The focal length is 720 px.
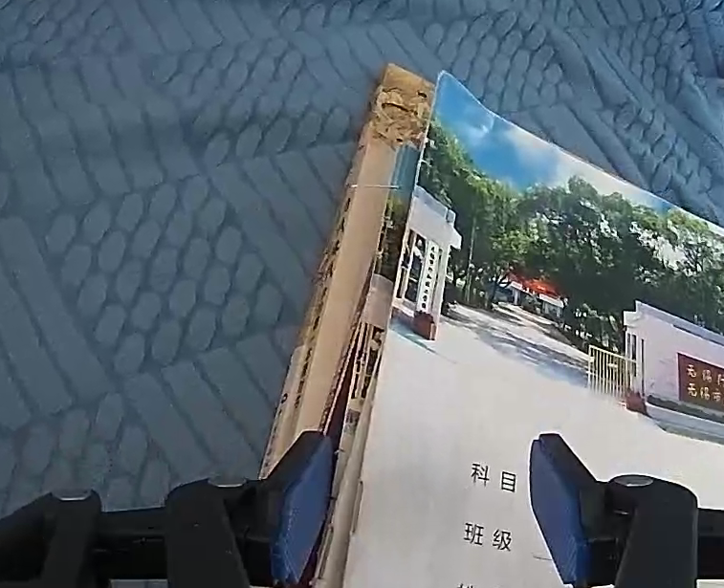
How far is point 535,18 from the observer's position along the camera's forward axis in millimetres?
344

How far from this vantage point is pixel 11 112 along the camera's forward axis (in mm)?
217

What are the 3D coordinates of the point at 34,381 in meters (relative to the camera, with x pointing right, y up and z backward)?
(-0.095, -0.025, -0.191)

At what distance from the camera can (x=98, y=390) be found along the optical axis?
0.648ft

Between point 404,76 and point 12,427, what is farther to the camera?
point 404,76

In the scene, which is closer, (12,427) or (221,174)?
(12,427)

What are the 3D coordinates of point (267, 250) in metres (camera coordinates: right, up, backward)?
(-0.031, 0.014, -0.236)

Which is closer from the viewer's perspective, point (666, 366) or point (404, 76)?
point (666, 366)

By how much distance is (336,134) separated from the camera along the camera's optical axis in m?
0.264

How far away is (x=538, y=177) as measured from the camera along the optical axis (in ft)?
0.775

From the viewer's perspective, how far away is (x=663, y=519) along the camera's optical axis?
86 millimetres

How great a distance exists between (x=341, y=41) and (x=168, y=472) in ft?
0.597

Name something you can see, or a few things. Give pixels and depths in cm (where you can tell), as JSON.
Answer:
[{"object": "blue sofa cover", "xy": [136, 170], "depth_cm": 22.8}, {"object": "brownish book", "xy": [345, 295]}]

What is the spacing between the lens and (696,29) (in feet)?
1.214

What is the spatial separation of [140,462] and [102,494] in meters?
0.015

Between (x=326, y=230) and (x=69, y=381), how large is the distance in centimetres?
10.1

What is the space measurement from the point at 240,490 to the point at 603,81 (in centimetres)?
29.9

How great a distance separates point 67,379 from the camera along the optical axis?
195 millimetres
